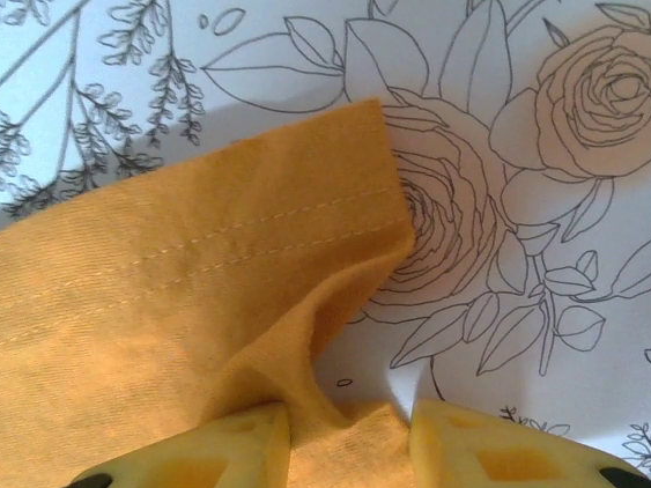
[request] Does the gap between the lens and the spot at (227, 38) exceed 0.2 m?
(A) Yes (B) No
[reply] (B)
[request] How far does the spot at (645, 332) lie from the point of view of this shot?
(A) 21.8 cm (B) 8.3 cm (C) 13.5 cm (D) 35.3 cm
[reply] (B)
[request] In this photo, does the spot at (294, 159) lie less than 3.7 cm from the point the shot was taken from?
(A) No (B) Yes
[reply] (A)
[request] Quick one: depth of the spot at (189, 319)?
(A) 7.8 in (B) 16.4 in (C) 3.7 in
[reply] (C)
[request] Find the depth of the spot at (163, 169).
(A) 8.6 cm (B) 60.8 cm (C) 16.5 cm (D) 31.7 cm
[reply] (A)
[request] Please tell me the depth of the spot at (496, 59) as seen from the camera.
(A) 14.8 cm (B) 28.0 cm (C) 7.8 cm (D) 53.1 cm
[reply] (C)
